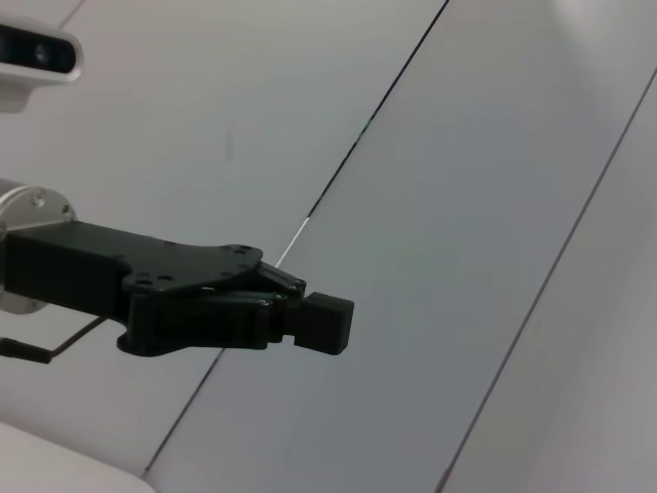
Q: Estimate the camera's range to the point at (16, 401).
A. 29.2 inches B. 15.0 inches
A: A.
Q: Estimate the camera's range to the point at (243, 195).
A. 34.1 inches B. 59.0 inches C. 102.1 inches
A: A.
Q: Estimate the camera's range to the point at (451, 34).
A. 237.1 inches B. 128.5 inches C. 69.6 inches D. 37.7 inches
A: D.
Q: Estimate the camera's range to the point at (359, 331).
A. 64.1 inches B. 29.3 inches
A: B.
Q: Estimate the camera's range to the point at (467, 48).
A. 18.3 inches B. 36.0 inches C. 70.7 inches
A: B.
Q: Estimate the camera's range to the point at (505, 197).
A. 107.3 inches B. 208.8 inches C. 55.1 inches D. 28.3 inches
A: D.
